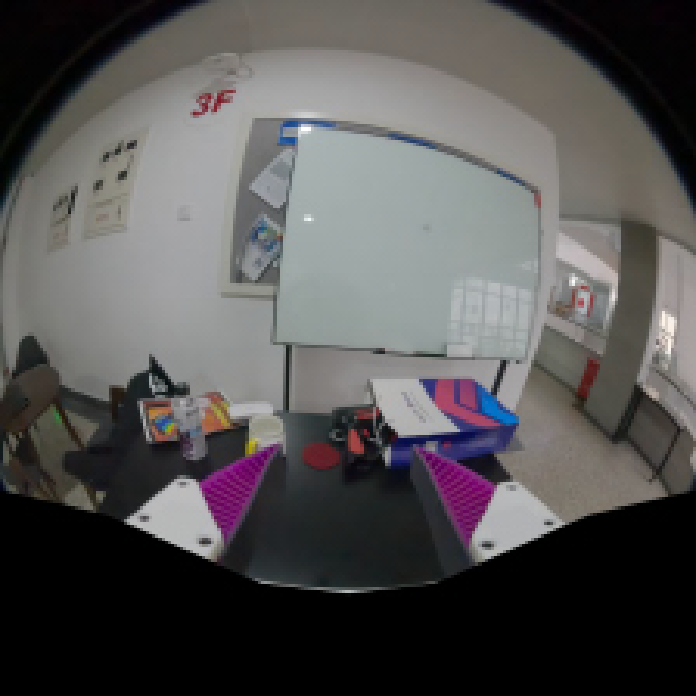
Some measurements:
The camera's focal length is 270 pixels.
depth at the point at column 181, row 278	1273 millimetres.
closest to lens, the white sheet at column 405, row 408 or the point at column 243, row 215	The white sheet at column 405, row 408.
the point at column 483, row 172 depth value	919 millimetres.
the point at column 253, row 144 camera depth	1051 millimetres.
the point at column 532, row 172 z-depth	1178 millimetres.
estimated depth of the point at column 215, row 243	1237 millimetres.
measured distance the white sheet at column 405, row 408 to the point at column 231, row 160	1439 millimetres.
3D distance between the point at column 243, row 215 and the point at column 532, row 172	1828 millimetres.
